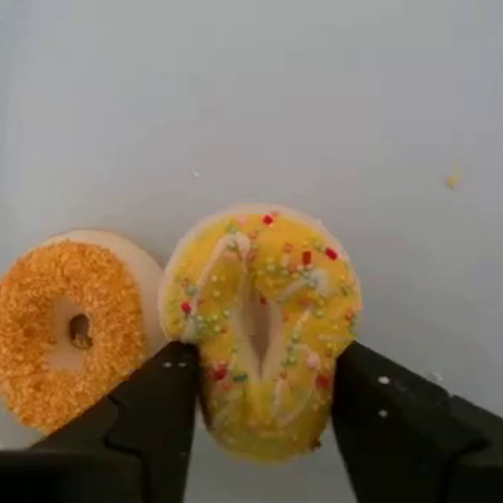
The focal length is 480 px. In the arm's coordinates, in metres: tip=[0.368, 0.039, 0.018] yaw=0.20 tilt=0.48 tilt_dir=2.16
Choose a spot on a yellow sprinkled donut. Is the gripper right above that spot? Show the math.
Yellow sprinkled donut: at (256, 322)
Where the gripper would land: (262, 352)
Error right in the image ≈ 0.001 m
Error up in the image ≈ 0.008 m
Image right, in the arm's axes = (cos(yaw), sin(yaw)) = (cos(0.20), sin(0.20)) = (0.980, 0.199)
Image up, in the arm's axes = (-sin(yaw), cos(yaw)) = (-0.199, 0.980)
Move = error right × image right + error up × image up = 0.001 × (0.980, 0.199) + 0.008 × (-0.199, 0.980) = (-0.001, 0.008) m
New position = tip + move = (0.368, 0.039) + (-0.001, 0.008) = (0.367, 0.047) m
Distance to move = √((-0.001)² + 0.008²) = 0.008 m
Lined up (within 0.02 m)? 0.008 < 0.02, so yes
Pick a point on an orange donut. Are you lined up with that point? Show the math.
Orange donut: at (67, 331)
Where the gripper would land: (262, 352)
Error right in the image ≈ -0.043 m
Error up in the image ≈ 0.006 m
Image right, in the arm's axes = (cos(yaw), sin(yaw)) = (cos(0.20), sin(0.20)) = (0.980, 0.199)
Image up, in the arm's axes = (-sin(yaw), cos(yaw)) = (-0.199, 0.980)
Move = error right × image right + error up × image up = -0.043 × (0.980, 0.199) + 0.006 × (-0.199, 0.980) = (-0.043, -0.003) m
New position = tip + move = (0.368, 0.039) + (-0.043, -0.003) = (0.325, 0.036) m
Distance to move = √((-0.043)² + (-0.003)²) = 0.043 m
Lined up (within 0.02 m)? 0.043 ≥ 0.02, so no
